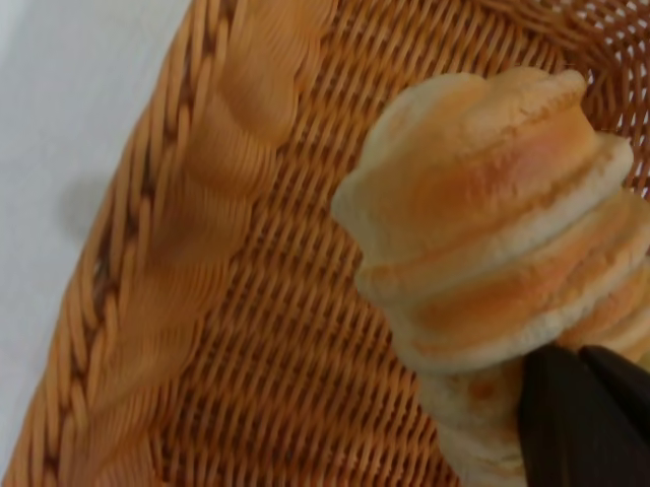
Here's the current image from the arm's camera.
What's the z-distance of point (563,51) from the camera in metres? roughly 0.284 m
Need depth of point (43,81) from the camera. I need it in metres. roughly 0.249 m
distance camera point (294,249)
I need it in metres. roughly 0.254 m
